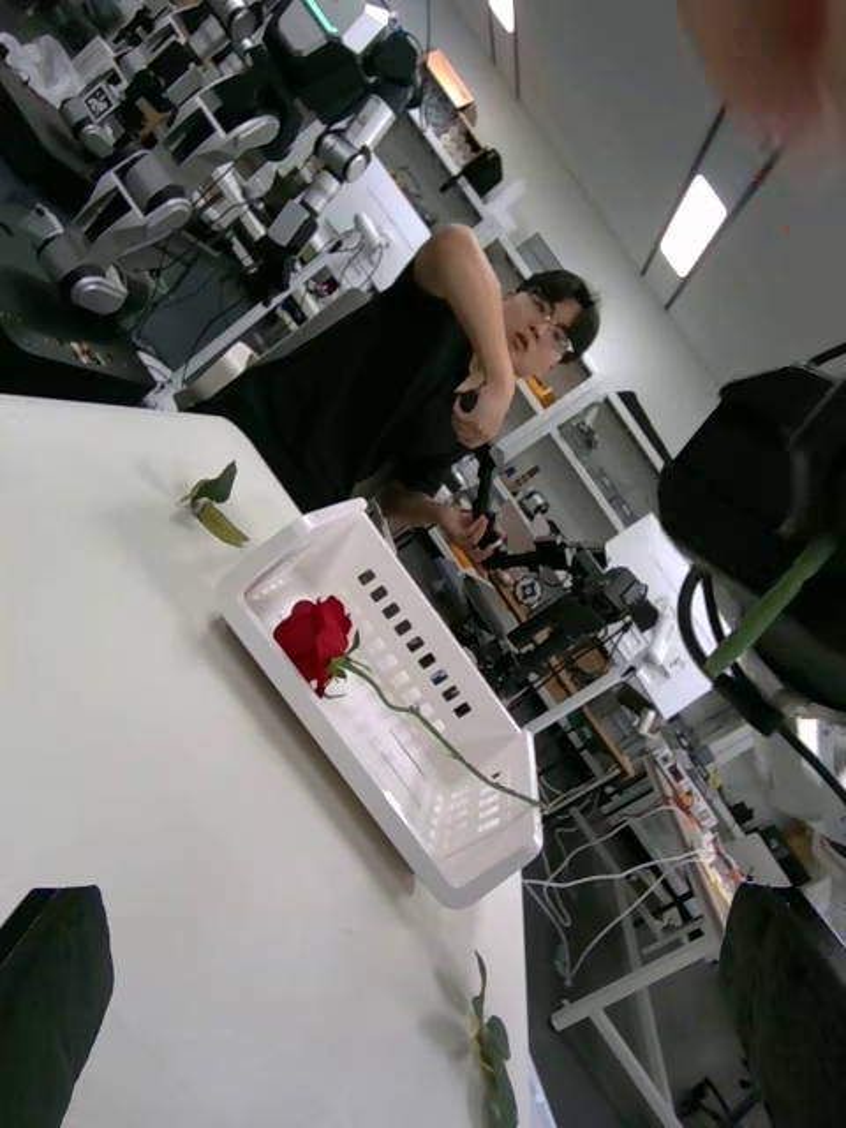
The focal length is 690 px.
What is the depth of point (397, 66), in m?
1.76
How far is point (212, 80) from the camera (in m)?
1.89
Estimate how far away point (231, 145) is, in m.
1.86
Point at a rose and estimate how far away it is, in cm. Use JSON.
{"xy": [312, 637], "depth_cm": 59.7}
